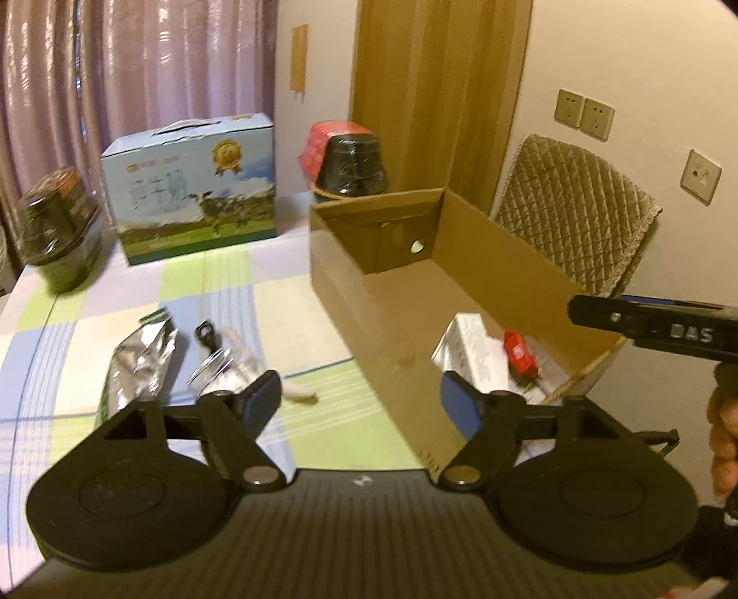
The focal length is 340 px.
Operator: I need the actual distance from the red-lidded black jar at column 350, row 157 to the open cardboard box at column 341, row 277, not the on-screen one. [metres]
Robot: Roughly 0.236 m in a straight line.
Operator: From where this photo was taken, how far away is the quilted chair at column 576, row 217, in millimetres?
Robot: The camera is 676 mm from the quilted chair at column 576, row 217.
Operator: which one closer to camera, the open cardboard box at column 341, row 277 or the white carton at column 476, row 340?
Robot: The white carton, it seems.
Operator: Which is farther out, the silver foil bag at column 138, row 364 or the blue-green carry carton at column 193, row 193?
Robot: It would be the blue-green carry carton.
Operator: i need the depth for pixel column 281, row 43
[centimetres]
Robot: Roughly 98.6 cm.
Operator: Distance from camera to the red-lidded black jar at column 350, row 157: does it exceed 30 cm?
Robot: yes
